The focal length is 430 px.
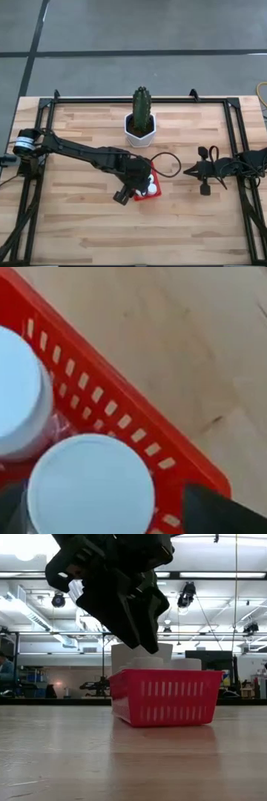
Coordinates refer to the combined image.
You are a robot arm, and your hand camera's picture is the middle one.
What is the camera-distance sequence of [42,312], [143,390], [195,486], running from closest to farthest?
[195,486], [42,312], [143,390]

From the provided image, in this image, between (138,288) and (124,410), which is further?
(138,288)

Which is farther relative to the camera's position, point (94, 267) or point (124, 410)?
point (94, 267)

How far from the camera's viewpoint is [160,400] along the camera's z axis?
7.91 inches

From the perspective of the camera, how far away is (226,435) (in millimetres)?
202

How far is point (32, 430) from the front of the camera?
0.126 metres

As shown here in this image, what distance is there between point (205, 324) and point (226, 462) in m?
0.065

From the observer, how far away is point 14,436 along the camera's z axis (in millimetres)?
120

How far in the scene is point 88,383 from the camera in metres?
0.154

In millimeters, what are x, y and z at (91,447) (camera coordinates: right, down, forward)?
(-12, 13, 121)

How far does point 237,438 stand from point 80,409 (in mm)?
76

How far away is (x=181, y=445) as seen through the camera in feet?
0.466

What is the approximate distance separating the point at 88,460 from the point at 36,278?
4.71 inches

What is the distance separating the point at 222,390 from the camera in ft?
0.676

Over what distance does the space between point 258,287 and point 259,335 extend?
0.024 meters

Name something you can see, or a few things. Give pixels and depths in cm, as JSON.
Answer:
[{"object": "bottle", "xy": [90, 496], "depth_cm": 11.8}]

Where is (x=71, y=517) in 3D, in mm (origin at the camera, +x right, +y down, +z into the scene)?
(-17, 32, 116)

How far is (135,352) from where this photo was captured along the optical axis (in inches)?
8.05
